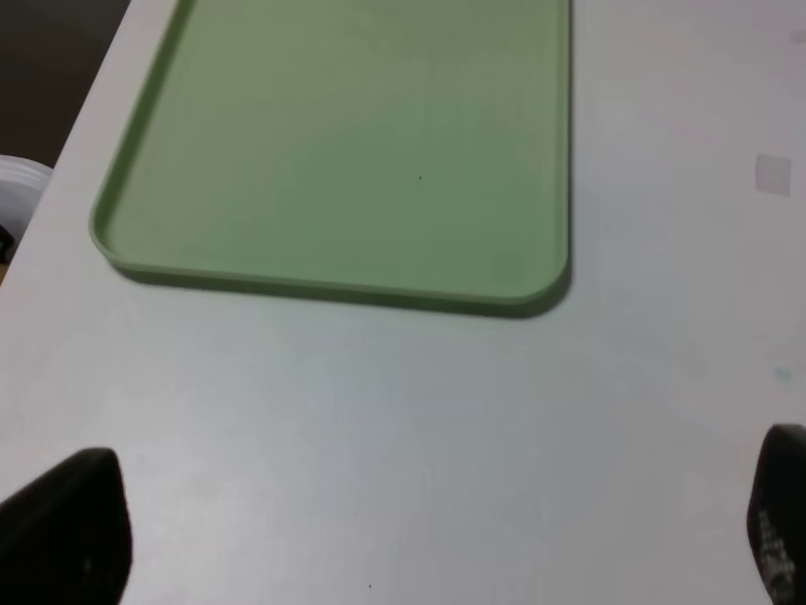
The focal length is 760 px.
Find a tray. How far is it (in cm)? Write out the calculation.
Position in the image: (341, 139)
Edges: (119, 154), (570, 158)
Size in pixels = √((570 − 119)² + (158 − 154)²) = 451 px
Physical size ≈ 26.8 cm
Distance from the camera = focal length × physical size / size in pixels = 760 × 26.8 / 451 = 45.2 cm
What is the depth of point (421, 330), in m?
0.403
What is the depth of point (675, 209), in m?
0.446
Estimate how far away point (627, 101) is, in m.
0.492
